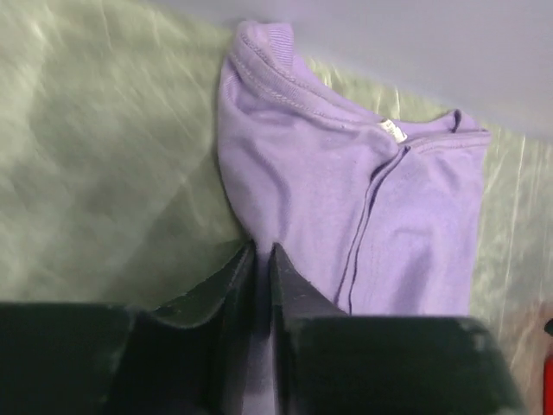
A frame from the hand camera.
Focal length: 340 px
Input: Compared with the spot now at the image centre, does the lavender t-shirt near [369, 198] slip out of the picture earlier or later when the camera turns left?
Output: Earlier.
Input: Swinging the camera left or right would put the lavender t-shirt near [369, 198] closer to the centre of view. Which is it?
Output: Right.
